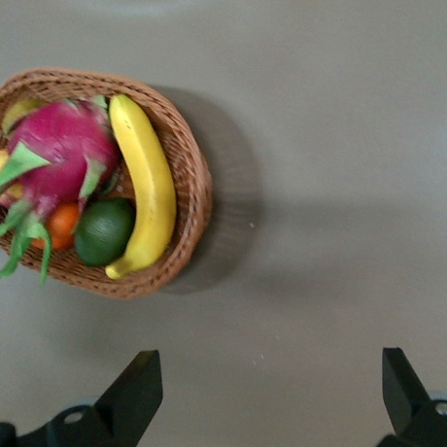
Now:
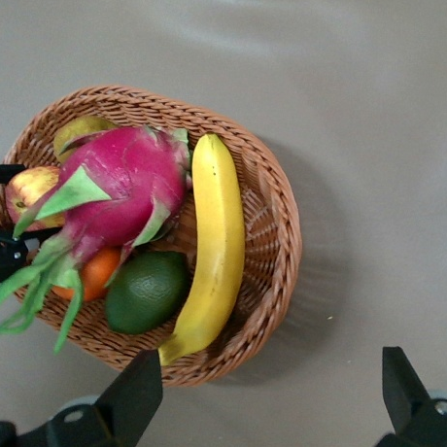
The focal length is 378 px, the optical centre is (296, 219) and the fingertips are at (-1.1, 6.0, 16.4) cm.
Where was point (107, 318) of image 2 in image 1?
[80, 258]
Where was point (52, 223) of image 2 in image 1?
[19, 193]
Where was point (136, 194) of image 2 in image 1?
[71, 156]
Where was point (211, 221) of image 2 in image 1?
[137, 165]
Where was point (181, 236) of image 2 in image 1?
[127, 185]
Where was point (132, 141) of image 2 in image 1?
[56, 113]
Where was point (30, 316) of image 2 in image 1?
[14, 262]
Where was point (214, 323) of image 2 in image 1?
[156, 243]
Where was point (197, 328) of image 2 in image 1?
[142, 248]
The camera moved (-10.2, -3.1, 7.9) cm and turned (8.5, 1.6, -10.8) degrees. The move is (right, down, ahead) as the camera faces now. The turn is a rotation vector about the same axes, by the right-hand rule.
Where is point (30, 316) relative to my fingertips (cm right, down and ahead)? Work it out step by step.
Match in image 1: (14, 262)
Lens distortion: small
With the camera's turn undone = (14, 262) rotated by (-8.5, -1.6, 10.8) degrees = (-17, 264)
Disparity in y = 264 - 316 = -52 px
Pixels from centre = 264 - 219 = 45 px
Depth = (focal length * move down - pixels from centre * move ahead) / disparity = (378 * (-3.1) - 45 * 7.9) / (-52) = (-1171.8 - 355.5) / (-52) = -1527.3 / (-52) = 29.4 cm
Right of the camera: about -21.0 cm
Down from the camera: about 7.7 cm
Offset = (right, down, depth) - fingertips = (-21.0, 7.7, 29.4) - (-1.1, 6.0, 16.4) = (-19.9, 1.7, 13.0) cm
Between the fingers? no
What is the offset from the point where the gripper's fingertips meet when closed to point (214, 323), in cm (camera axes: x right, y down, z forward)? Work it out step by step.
Match in image 1: (156, 243)
Lens distortion: small
With the camera's turn undone = (156, 243) rotated by (-8.5, -1.6, 10.8) degrees = (134, 272)
Disparity in x = 134 - 214 = -80 px
Pixels from centre = 134 - 296 = -162 px
Depth = (focal length * move right - pixels from centre * move ahead) / disparity = (378 * (-10.2) - (-162) * 7.9) / (-80) = (-3855.6 - (-1279.8)) / (-80) = -2575.8 / (-80) = 32.2 cm
Right of the camera = (x - centre x) * depth / focal length = (214 - 296) * 32.2 / 378 = -7.0 cm
Down from the camera = (y - centre y) * depth / focal length = (323 - 219) * 32.2 / 378 = 8.9 cm
Offset = (right, down, depth) - fingertips = (-7.0, 8.9, 32.2) - (-1.1, 6.0, 16.4) = (-5.9, 2.9, 15.8) cm
Between the fingers? no
